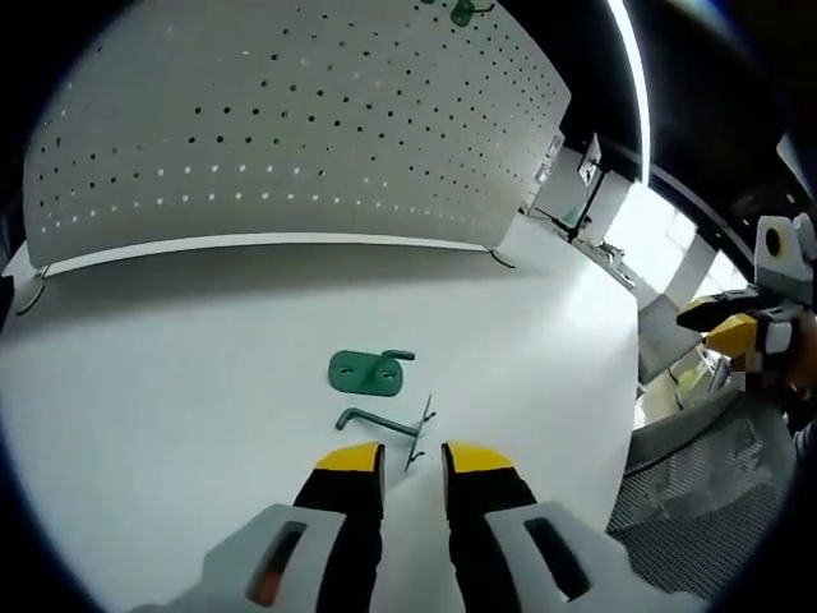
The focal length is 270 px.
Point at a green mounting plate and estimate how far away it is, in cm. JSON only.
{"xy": [355, 373], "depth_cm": 15.1}
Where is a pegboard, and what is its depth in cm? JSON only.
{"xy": [296, 139], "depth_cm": 18.5}
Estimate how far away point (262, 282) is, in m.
0.190
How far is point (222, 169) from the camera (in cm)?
16.2
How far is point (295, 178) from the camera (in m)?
0.211
